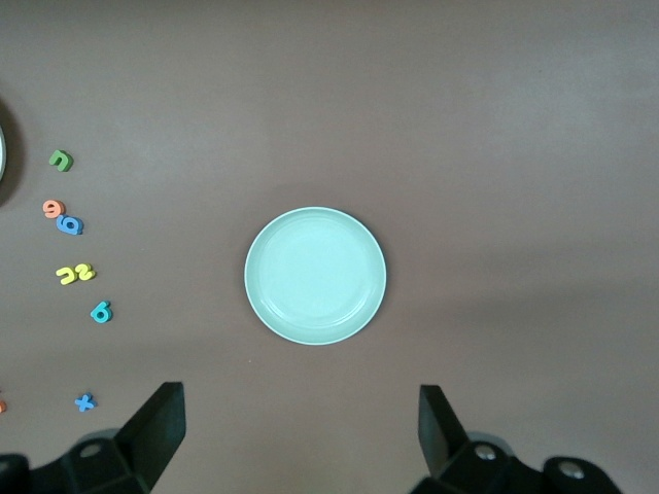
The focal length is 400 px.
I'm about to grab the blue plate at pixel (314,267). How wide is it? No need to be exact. 20 centimetres.
